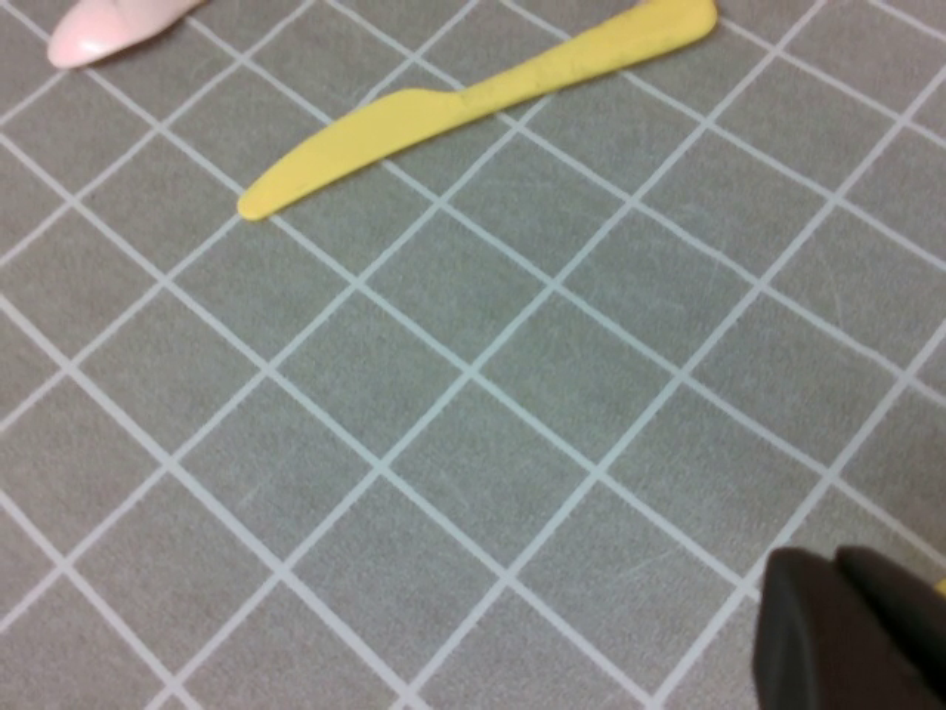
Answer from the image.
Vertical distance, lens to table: 25 centimeters
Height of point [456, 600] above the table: 0 centimeters
